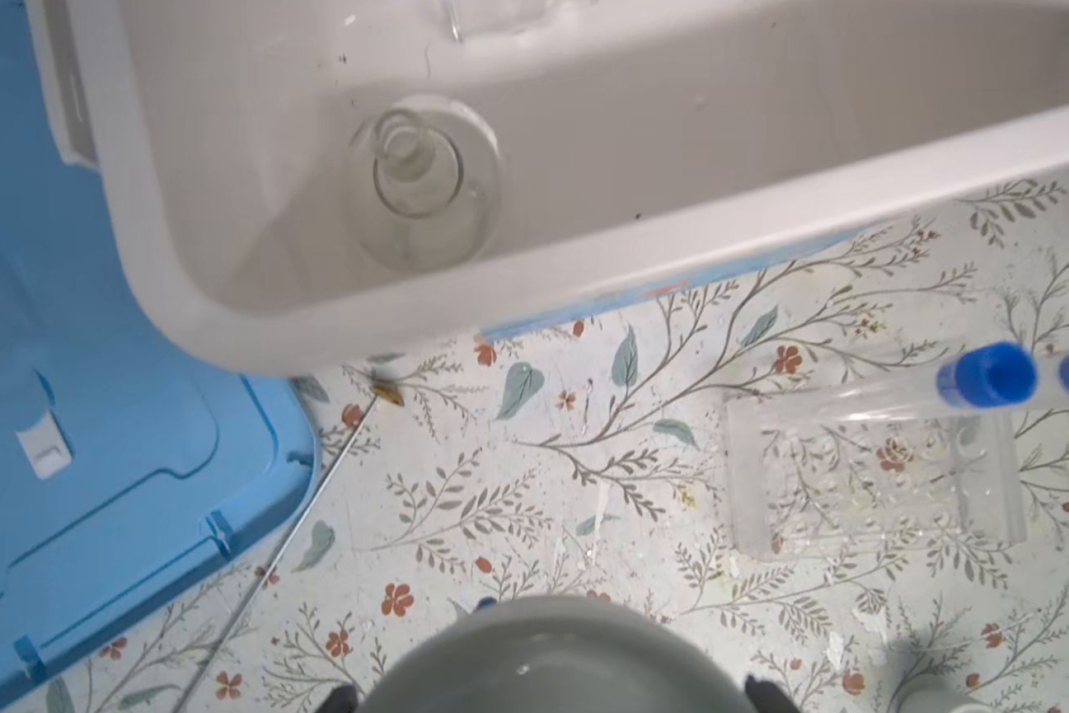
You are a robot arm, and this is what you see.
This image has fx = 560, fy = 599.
(1) Placing a thin print of this photo face up on a lightbox and looking down, which side would the blue lid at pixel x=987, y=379 appear on: right or left?
A: left
B: right
Solution: B
(2) If the blue lid must end up exactly halfway across the photo, which way does it travel, right or left?
A: right
B: left
Solution: B
